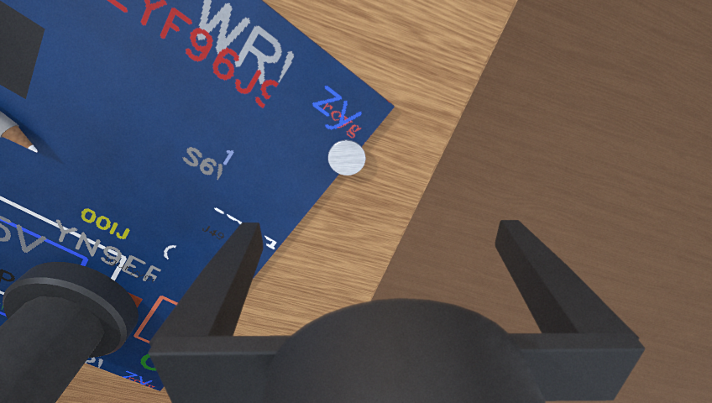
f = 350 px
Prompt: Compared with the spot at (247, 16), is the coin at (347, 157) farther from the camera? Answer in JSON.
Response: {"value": true}

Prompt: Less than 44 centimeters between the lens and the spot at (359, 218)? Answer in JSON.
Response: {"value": true}

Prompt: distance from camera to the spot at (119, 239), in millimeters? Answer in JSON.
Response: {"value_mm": 255}

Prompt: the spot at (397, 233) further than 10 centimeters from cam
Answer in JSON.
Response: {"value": true}

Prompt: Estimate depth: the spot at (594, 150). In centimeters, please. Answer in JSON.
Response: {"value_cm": 120.4}

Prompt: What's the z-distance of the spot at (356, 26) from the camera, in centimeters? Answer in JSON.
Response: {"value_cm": 18.5}

